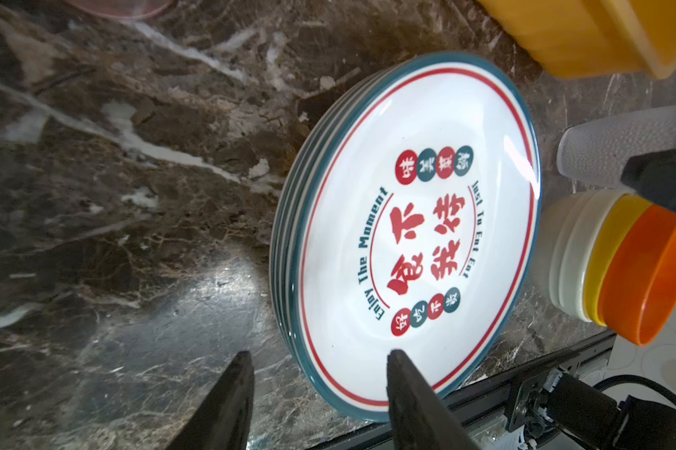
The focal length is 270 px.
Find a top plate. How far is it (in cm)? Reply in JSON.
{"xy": [408, 261], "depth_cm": 16.9}
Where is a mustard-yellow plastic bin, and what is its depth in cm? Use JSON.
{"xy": [593, 26], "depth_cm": 16.3}
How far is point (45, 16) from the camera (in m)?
0.094
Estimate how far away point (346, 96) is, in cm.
12.2
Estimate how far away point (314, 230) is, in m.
0.118
